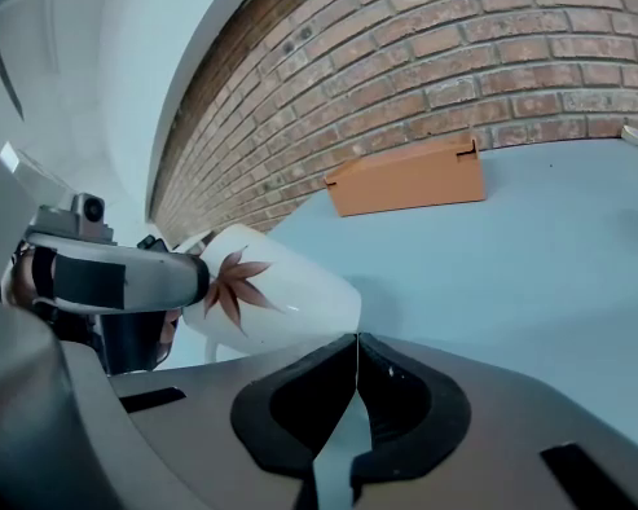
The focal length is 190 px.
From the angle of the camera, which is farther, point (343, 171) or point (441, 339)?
point (343, 171)

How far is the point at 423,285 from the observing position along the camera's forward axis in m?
0.153

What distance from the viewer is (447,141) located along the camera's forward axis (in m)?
0.229

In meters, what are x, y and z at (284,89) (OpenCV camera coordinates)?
(-0.124, -0.486, 0.478)

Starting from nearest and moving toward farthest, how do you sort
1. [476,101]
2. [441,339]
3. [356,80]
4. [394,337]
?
[441,339], [394,337], [476,101], [356,80]

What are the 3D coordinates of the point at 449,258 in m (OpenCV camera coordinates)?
(0.121, 0.005, 0.158)

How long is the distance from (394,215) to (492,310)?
0.193 meters

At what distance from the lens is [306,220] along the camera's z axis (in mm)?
446

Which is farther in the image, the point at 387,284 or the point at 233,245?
the point at 387,284

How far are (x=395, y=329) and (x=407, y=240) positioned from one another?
114mm

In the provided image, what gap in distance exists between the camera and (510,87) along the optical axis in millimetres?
189

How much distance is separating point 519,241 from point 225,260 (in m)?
0.237

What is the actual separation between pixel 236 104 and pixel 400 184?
72.8 cm

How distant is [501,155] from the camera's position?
25.1 centimetres

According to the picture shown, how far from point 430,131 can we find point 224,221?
1280mm

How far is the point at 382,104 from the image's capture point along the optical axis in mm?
372

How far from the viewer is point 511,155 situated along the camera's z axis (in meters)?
0.232

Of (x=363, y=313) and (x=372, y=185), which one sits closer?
(x=363, y=313)

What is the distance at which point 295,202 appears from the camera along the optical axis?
763mm

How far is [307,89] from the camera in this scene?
1.456 ft

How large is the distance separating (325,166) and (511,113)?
1.689 feet

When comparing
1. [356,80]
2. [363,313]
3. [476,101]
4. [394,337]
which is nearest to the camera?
[394,337]

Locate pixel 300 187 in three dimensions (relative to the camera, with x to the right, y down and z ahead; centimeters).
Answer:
(-7.1, -24.7, 69.6)
